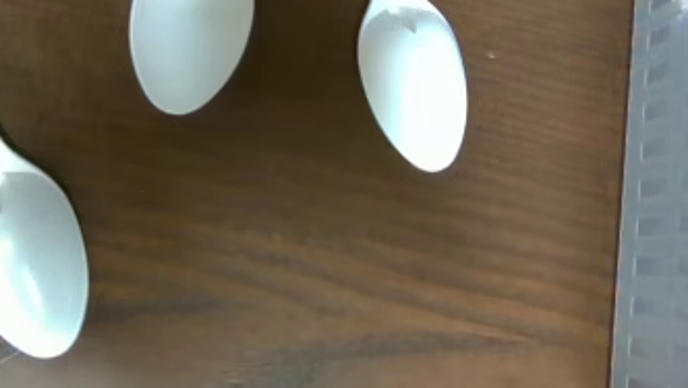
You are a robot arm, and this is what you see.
Tell me the distance from the viewpoint to the spot at pixel <440, 11>. (Unit: inches) A rough figure will do.
=> The spot at pixel <440, 11> is at a depth of 10 inches.
At what distance from the camera does the spot at pixel <264, 81> appear? (Unit: inches) A rough figure will do.
=> The spot at pixel <264, 81> is at a depth of 9 inches.
From the camera, how far is the spot at pixel <604, 40>? (Unit: inches) A rough figure will do.
=> The spot at pixel <604, 40> lies at roughly 10 inches from the camera.
Give me the range from the camera to the spot at pixel <148, 46>. (Unit: inches) A rough figure will do.
=> The spot at pixel <148, 46> has a depth from the camera of 8 inches.
Of the spot at pixel <334, 343> and the spot at pixel <616, 46>, is the latter farther from the camera? True or false?
=> true
At what distance from the camera does the spot at pixel <303, 77> appear? (Unit: inches) A rough figure will do.
=> The camera's distance to the spot at pixel <303, 77> comes out to 9 inches.
